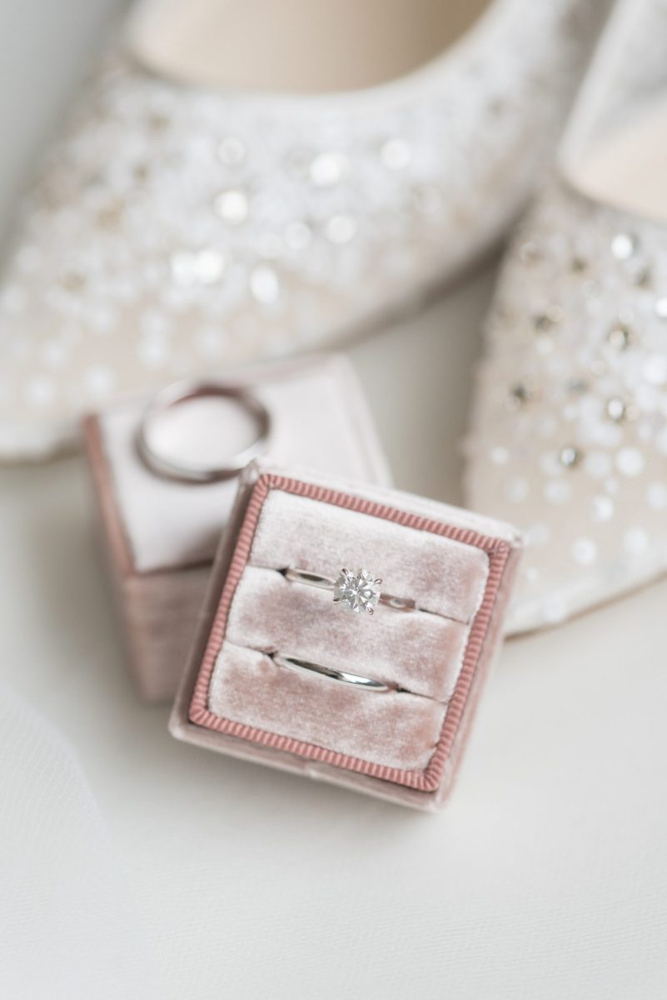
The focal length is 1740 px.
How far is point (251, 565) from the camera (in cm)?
24.9
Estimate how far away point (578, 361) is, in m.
0.286
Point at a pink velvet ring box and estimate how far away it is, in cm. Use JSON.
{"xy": [341, 639], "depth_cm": 24.6}
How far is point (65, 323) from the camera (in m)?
0.312
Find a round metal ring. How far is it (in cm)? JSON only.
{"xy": [196, 468], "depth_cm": 27.3}
